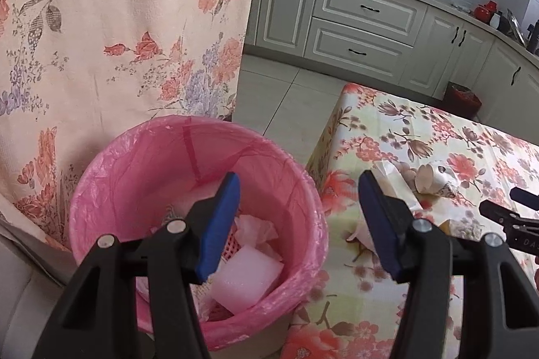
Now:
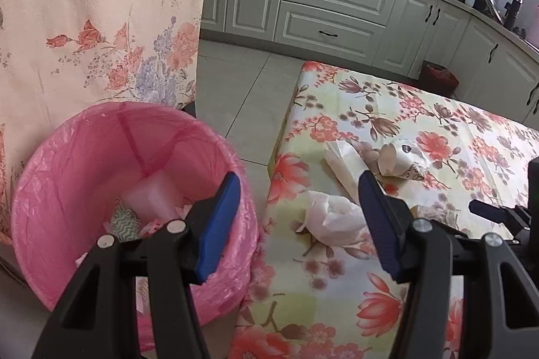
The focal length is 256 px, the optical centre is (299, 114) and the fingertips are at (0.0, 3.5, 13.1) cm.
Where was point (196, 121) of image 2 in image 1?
[266, 140]
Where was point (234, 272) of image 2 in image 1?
[315, 272]
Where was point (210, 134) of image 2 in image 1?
[280, 152]
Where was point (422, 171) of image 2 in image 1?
[454, 190]
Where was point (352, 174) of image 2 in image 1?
[395, 191]
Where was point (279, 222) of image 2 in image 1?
[332, 232]
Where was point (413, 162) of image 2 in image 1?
[447, 181]
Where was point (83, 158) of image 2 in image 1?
[141, 167]
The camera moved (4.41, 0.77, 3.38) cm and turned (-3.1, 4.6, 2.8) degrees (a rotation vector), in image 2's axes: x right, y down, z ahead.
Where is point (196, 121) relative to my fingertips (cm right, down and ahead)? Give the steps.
Match in image 1: (266, 140)
Lens distortion: too large to triangulate
Depth by eye ≈ 24.2 cm
Right of the camera ≈ -10.3 cm
Down from the camera ≈ 0.7 cm
From the fingertips = (right, down, depth) − fingertips = (-10.3, 0.7, 24.2) − (0.0, 3.5, 13.1) = (-10.3, -2.8, 11.1) cm
Between the fingers? no
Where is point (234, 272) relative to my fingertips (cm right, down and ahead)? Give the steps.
Match in image 1: (315, 272)
Lens distortion: too large to triangulate
Depth by eye ≈ 13.4 cm
Right of the camera ≈ -4.1 cm
Down from the camera ≈ 9.9 cm
From the fingertips = (right, down, depth) − fingertips = (-4.1, 9.9, 13.4) − (0.0, 3.5, 13.1) = (-4.1, 6.4, 0.3) cm
Between the fingers? no
